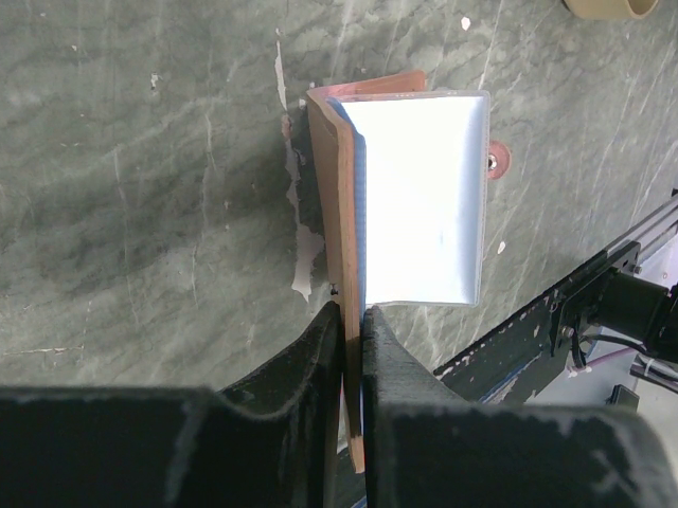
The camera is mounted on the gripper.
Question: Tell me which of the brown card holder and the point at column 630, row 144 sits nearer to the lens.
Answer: brown card holder

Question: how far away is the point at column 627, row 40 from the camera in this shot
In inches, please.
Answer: 14.5

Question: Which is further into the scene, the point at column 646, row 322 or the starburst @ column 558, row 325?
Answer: starburst not found

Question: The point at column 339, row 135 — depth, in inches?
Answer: 4.2

